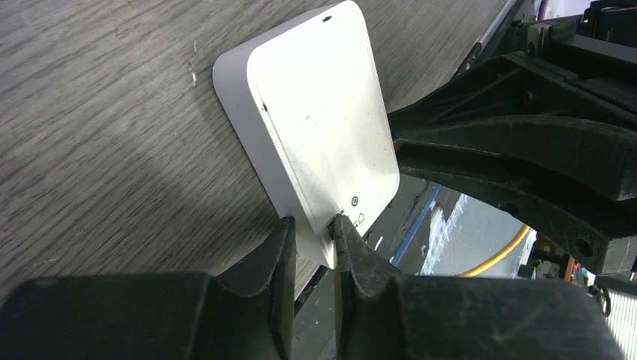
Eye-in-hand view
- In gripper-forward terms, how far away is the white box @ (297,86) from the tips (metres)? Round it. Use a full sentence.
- In the gripper's forward direction, the gap from the tips to the white box measures 0.02 m.
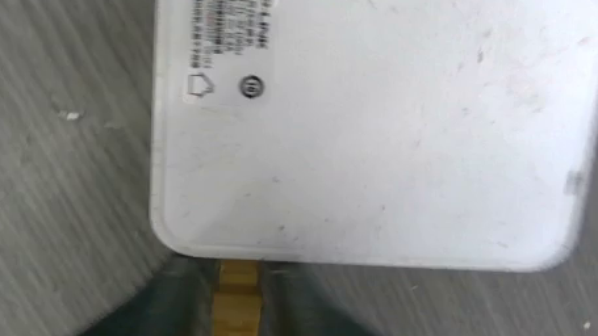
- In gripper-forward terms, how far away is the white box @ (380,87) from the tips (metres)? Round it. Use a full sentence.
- In the gripper's forward direction, the gap from the tips to the white box measures 0.02 m.
